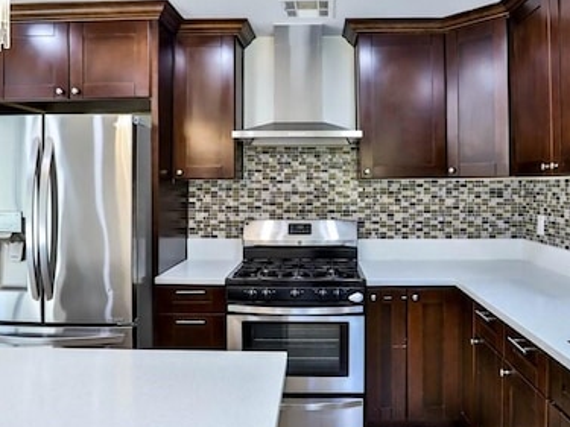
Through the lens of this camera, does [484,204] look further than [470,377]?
Yes

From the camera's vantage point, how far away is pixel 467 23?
2.87 m

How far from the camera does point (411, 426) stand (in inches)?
108

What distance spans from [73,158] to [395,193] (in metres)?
1.97

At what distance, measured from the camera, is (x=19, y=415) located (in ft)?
3.66

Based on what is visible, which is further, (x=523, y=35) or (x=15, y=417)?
(x=523, y=35)

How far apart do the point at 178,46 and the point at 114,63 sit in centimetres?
43

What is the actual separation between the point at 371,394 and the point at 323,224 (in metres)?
1.11

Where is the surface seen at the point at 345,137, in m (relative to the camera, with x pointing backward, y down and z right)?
(-2.98, -0.46, 0.37)

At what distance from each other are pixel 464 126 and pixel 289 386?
1.81 meters

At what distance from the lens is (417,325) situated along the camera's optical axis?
2.69 m

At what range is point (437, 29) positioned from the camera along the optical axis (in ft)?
9.74

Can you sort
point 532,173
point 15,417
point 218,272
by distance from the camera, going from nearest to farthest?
point 15,417
point 532,173
point 218,272

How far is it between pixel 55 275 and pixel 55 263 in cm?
6

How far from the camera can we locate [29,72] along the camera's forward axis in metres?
2.94

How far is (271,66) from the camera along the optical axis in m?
3.30

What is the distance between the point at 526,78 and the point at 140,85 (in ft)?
6.91

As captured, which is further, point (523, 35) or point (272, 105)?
point (272, 105)

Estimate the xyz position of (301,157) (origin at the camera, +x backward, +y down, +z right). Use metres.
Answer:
(-3.36, -0.38, 0.12)

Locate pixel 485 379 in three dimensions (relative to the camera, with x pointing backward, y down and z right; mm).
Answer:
(-2282, 777, 944)

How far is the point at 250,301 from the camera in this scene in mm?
2722

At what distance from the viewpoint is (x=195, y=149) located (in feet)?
10.2

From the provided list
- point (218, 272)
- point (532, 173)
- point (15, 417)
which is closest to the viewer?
point (15, 417)
